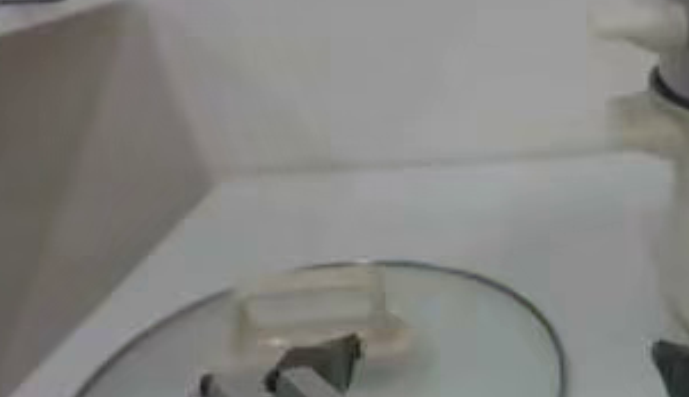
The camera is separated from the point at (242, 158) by 83.1 centimetres.
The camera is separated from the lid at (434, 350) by 47.3 centimetres.
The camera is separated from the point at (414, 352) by 47.8 centimetres.
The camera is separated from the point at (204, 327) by 55.2 centimetres.
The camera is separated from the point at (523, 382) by 42.6 centimetres.
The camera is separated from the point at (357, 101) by 78.0 centimetres.
